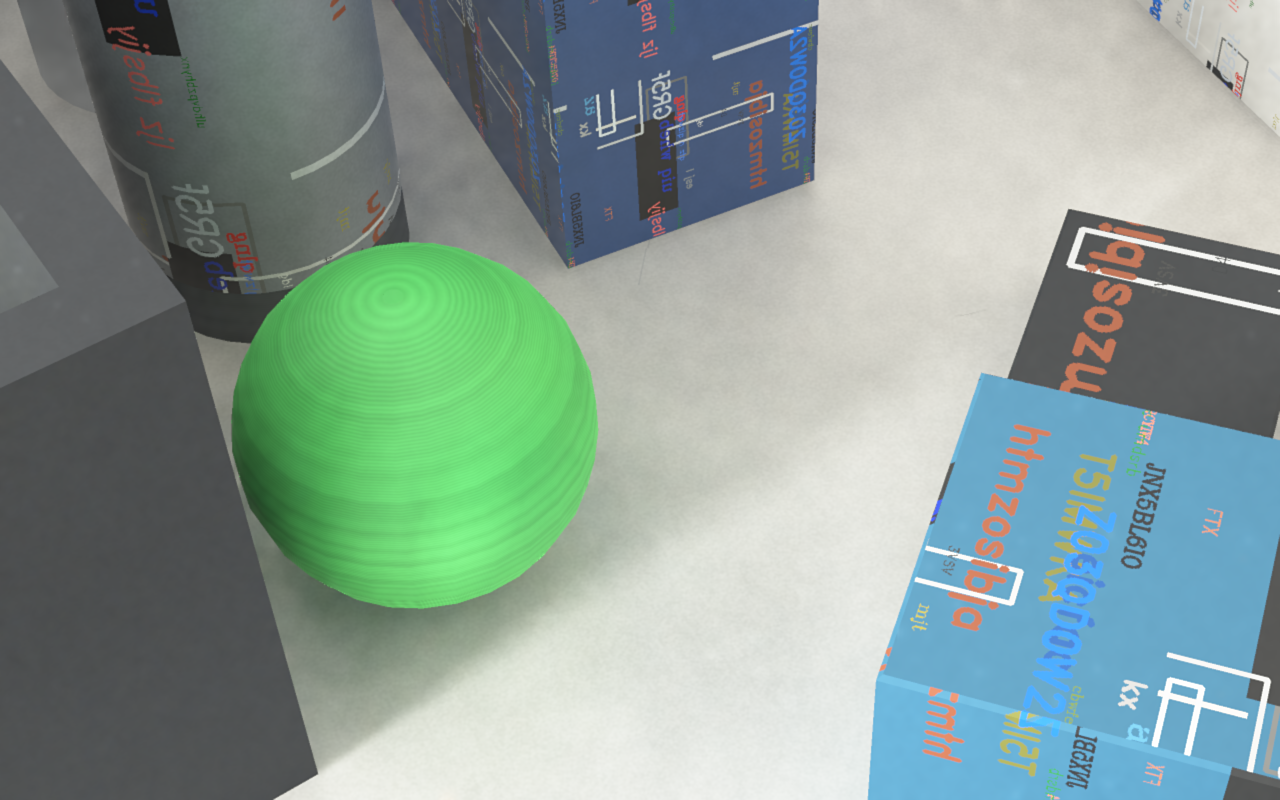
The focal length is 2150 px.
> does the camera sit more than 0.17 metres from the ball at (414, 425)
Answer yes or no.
yes
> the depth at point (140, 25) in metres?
approx. 0.396 metres
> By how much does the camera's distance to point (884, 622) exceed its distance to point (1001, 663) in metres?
approx. 0.095 metres
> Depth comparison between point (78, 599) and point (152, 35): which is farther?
point (152, 35)
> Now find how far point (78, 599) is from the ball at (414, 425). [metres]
approx. 0.067 metres
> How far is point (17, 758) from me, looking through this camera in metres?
approx. 0.334 metres
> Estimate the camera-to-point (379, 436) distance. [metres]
approx. 0.361 metres
